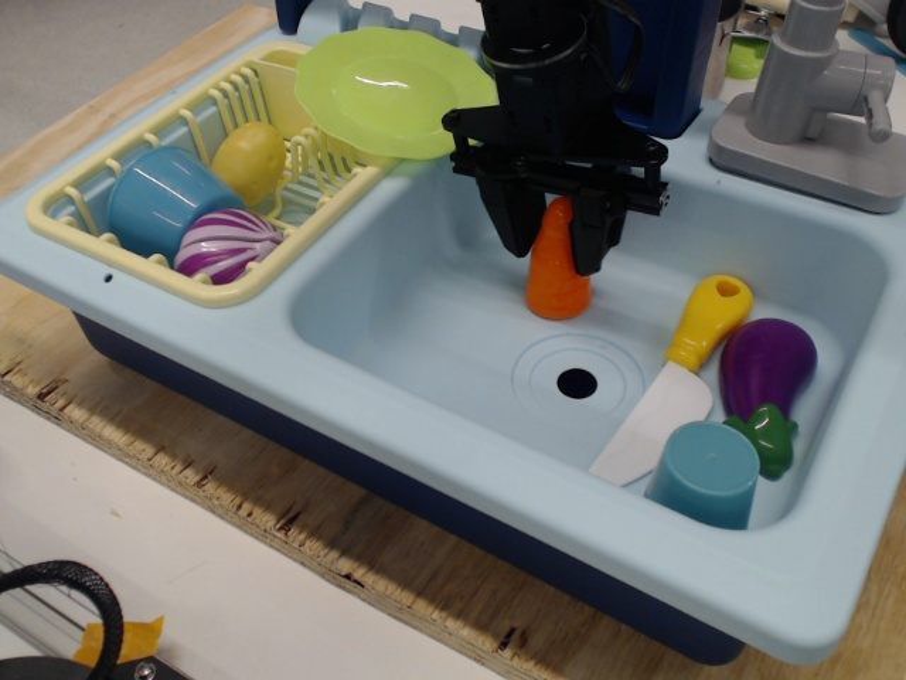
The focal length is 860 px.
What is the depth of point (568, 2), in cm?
30.5
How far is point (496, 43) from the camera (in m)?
0.319
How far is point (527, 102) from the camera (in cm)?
33.2
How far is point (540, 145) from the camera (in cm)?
34.6
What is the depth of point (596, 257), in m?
0.373
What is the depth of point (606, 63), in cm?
34.9
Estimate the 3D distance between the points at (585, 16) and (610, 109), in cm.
4.4
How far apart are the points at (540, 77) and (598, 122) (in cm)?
4.3
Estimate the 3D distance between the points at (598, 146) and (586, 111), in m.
0.016
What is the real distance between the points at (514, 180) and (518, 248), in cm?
3.6
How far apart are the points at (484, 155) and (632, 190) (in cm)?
6.8
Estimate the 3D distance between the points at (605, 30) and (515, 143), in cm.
5.5
